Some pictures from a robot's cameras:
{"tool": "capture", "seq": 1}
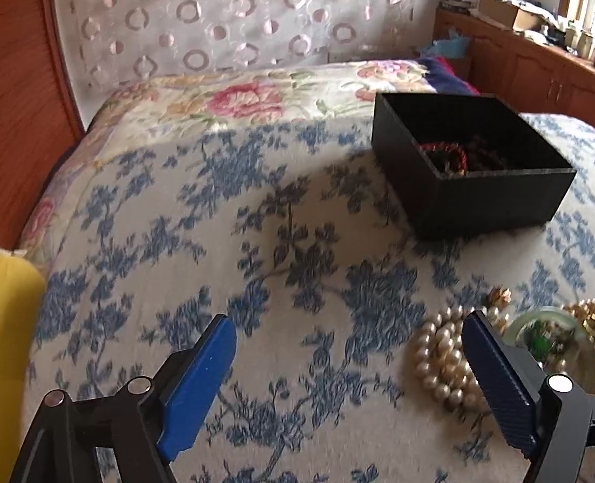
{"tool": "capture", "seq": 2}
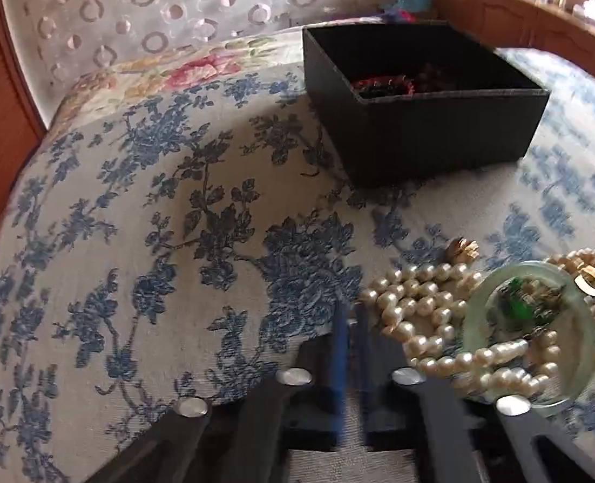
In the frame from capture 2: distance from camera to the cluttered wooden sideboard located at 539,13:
85.9 cm
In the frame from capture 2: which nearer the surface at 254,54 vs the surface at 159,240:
The surface at 159,240
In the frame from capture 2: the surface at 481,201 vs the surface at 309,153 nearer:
The surface at 481,201
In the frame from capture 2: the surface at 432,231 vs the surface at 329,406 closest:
The surface at 329,406
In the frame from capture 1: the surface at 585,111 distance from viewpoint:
92.1 cm
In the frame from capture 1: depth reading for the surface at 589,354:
13.2 cm
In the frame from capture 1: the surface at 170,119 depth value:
100.2 cm
